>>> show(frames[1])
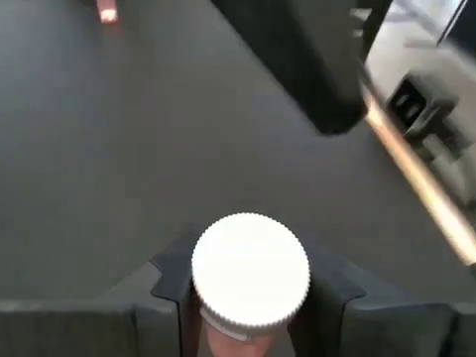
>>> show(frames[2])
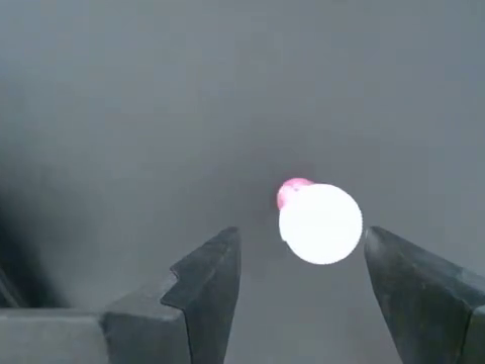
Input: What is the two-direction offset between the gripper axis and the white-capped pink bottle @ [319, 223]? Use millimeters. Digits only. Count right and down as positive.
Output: +5, -13
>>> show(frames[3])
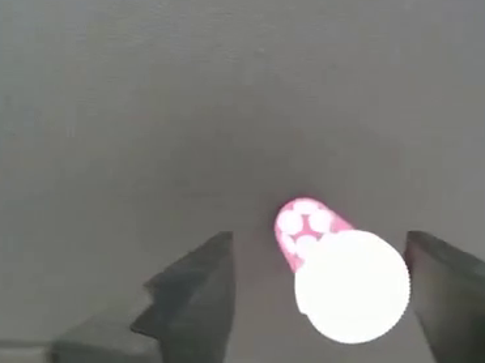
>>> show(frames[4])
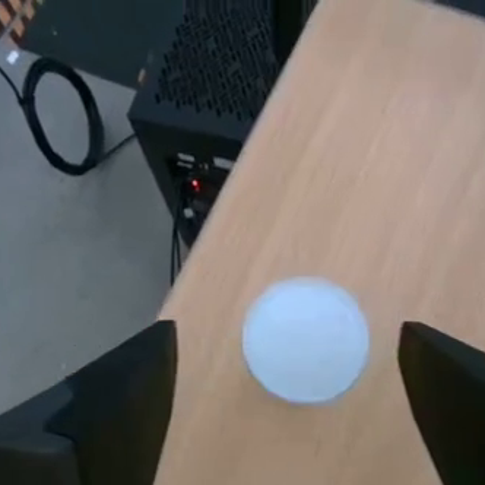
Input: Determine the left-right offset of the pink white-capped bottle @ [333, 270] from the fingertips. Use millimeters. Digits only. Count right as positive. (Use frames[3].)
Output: +3
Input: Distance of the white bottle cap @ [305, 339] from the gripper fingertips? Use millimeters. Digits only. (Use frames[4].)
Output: 16
